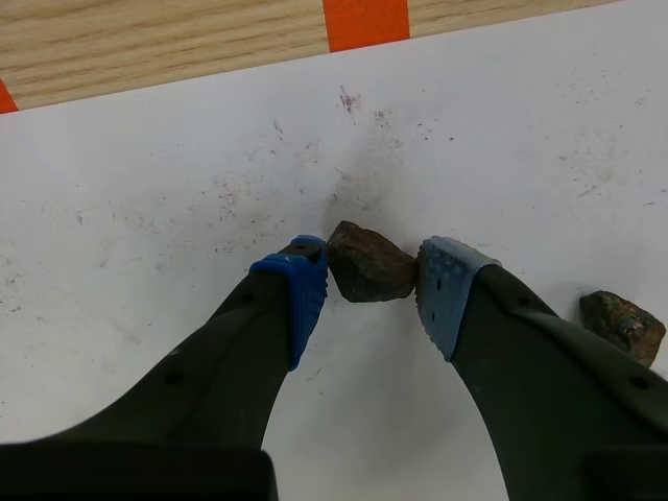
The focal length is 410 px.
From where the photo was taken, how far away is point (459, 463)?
16.7cm

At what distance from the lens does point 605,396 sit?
7.0cm

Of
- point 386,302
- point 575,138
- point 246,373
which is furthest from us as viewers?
point 386,302

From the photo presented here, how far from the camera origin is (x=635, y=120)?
0.11 metres

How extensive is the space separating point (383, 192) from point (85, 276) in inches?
3.74

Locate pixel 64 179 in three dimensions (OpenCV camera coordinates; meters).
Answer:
(-0.076, -0.022, 0.113)

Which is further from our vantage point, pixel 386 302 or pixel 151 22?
pixel 386 302

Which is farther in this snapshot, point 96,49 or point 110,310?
point 110,310

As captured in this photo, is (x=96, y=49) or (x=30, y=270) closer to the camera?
(x=96, y=49)

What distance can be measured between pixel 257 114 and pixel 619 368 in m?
0.10

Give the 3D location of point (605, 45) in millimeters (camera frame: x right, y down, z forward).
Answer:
(68, -54, 103)

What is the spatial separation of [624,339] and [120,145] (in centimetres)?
15.4

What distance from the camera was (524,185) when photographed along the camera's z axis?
0.388ft

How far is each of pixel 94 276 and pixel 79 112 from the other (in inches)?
1.92

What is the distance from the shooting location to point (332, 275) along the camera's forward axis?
0.13 meters

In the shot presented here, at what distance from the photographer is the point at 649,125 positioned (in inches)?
4.41

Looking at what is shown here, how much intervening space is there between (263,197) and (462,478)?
5.62 inches

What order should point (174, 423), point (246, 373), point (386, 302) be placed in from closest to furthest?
point (174, 423), point (246, 373), point (386, 302)

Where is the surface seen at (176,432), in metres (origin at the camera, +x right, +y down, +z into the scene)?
(-0.026, 0.028, 0.065)

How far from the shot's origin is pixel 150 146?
11.0 centimetres

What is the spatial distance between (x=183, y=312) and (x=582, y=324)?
13.4 centimetres

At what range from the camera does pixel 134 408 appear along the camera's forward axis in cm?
7.0

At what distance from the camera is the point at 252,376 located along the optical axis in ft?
0.31
